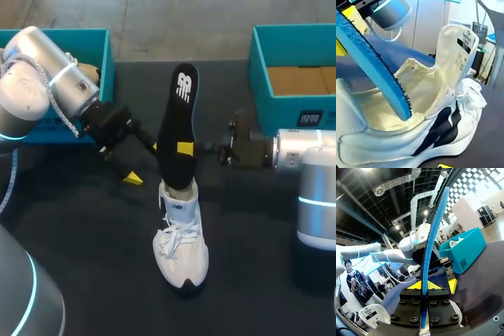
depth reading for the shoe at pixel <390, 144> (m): 0.126
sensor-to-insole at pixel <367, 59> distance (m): 0.068
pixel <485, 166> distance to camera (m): 0.214
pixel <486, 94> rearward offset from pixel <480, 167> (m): 0.247
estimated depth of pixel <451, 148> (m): 0.210
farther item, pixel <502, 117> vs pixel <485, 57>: pixel <485, 57>
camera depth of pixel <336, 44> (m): 0.101
